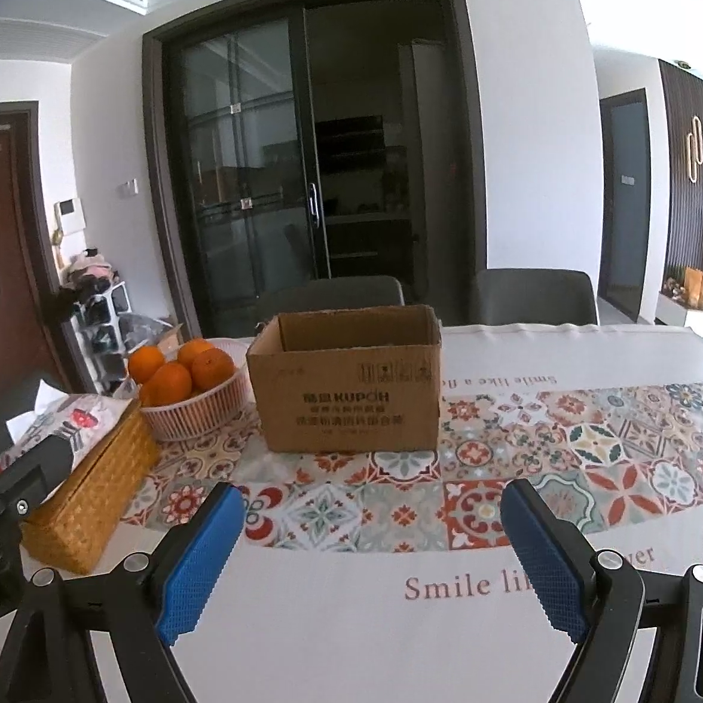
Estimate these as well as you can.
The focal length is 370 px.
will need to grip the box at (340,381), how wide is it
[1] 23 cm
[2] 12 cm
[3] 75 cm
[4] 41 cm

[1] 23 cm

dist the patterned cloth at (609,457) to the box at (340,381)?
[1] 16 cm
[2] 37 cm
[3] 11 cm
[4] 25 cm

[2] 37 cm

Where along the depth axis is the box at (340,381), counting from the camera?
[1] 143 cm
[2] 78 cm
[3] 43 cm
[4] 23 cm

[3] 43 cm

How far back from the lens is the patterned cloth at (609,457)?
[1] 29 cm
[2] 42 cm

[2] 42 cm

